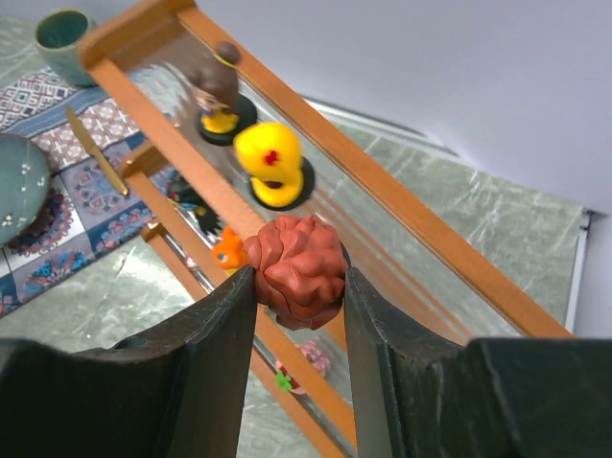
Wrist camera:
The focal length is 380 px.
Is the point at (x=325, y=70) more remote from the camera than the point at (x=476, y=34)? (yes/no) Yes.
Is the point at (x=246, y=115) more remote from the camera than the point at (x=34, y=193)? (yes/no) No.
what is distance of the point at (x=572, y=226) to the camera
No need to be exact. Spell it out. Fifty-five centimetres.
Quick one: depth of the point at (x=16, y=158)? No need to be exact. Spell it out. Sixty-one centimetres.
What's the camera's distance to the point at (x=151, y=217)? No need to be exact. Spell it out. Fifty-six centimetres.
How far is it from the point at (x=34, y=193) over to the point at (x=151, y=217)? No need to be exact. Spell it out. Nineteen centimetres.
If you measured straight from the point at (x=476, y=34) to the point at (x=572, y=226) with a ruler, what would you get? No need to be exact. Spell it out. Thirty-three centimetres.
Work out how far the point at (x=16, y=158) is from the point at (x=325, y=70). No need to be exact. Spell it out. Fifty-one centimetres.
